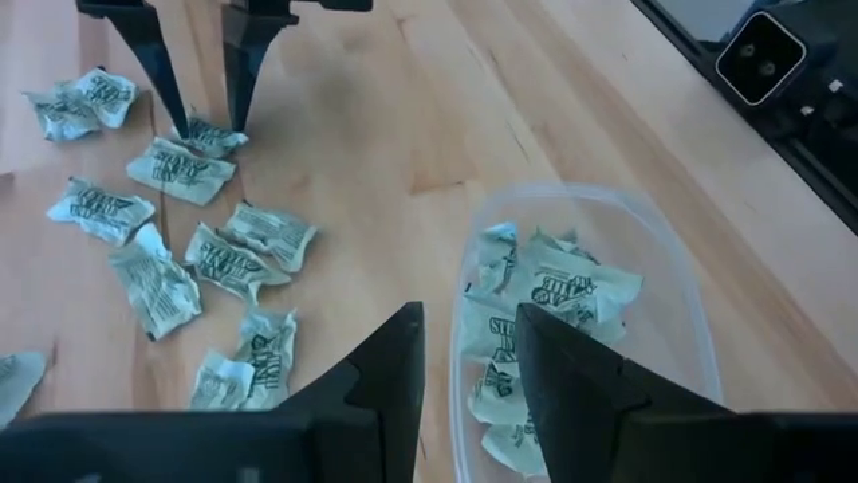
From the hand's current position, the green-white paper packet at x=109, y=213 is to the left.
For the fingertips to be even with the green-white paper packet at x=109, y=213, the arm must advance 126 mm.
